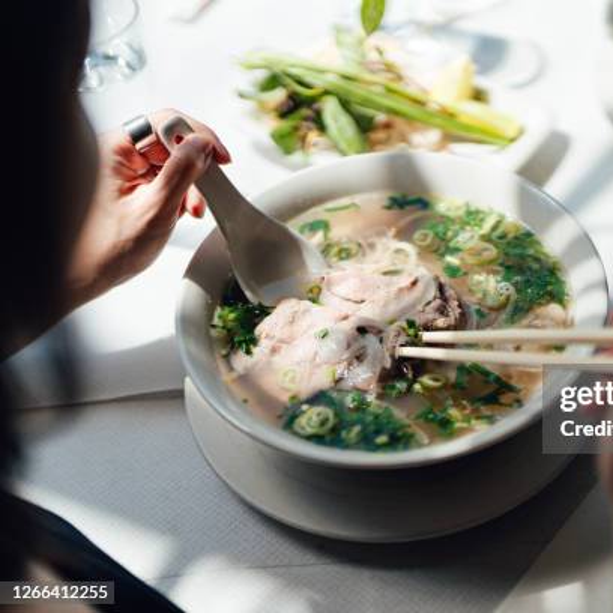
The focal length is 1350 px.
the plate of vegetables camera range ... 81.4 centimeters
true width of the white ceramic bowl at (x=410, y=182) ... 22.1 centimeters
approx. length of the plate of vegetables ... 18.7 centimeters
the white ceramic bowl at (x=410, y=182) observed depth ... 76.7 centimeters
